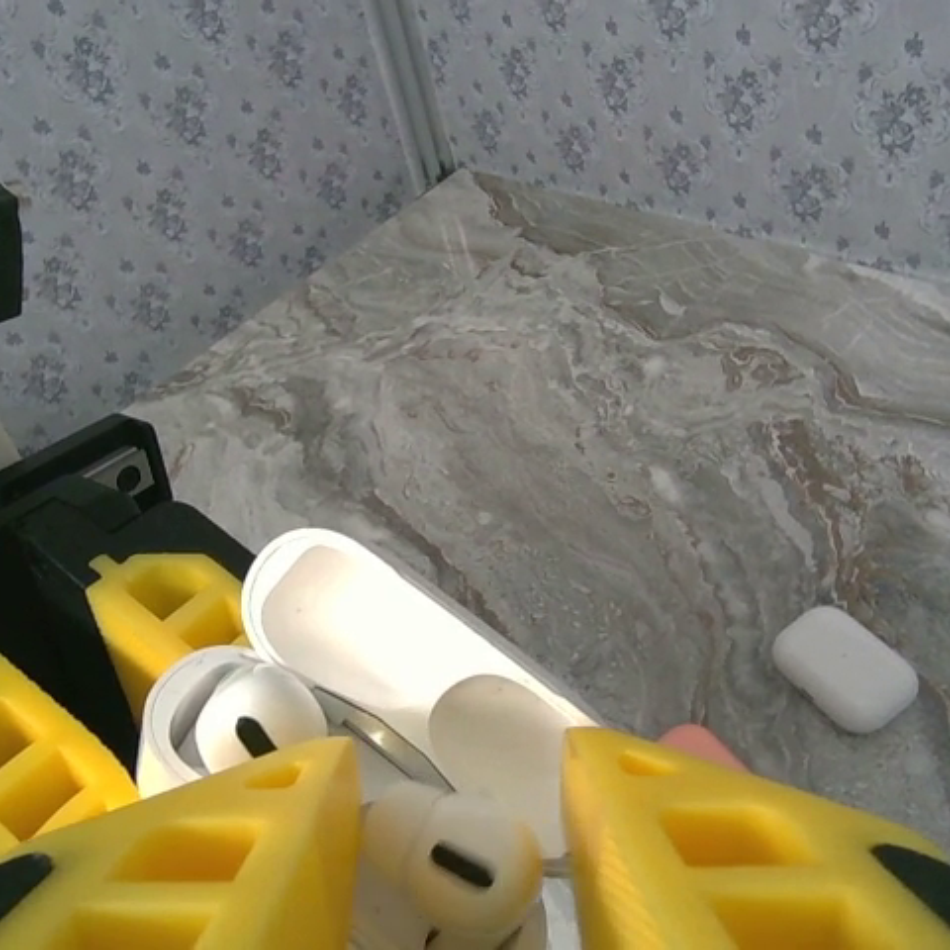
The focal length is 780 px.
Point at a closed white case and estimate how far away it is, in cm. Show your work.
Position in the image: (844, 667)
Opposite edges: (814, 701), (876, 635)
Size in pixels = √((876 − 814)² + (701 − 635)²) = 91 px
True size ≈ 4.4 cm
Depth = focal length × true size ÷ size in pixels = 780 × 4.4 ÷ 91 = 37.7 cm
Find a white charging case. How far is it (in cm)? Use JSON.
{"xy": [192, 715], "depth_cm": 9.8}
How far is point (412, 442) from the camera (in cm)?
55.7
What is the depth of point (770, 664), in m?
0.385
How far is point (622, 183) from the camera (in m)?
0.711
